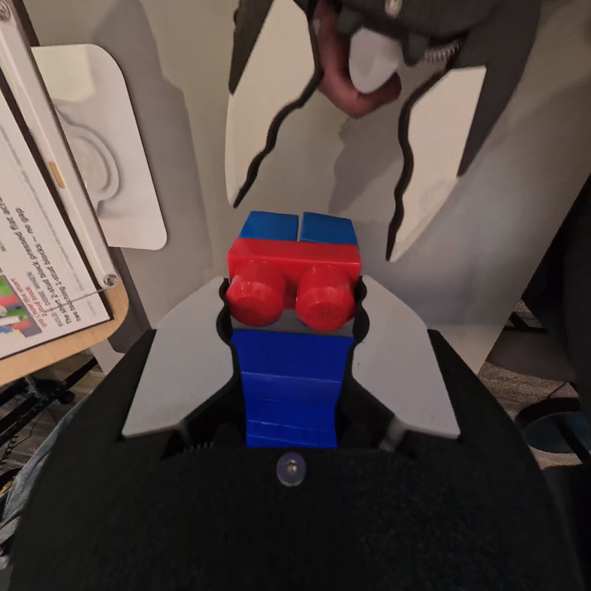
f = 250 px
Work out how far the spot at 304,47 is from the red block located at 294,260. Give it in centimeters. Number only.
8.8
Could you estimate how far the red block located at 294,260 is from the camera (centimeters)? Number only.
11.4
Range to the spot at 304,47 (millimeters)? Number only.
104
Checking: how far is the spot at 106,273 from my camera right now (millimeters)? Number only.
246
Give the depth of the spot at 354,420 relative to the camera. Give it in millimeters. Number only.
74
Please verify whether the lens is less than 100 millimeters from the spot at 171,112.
No
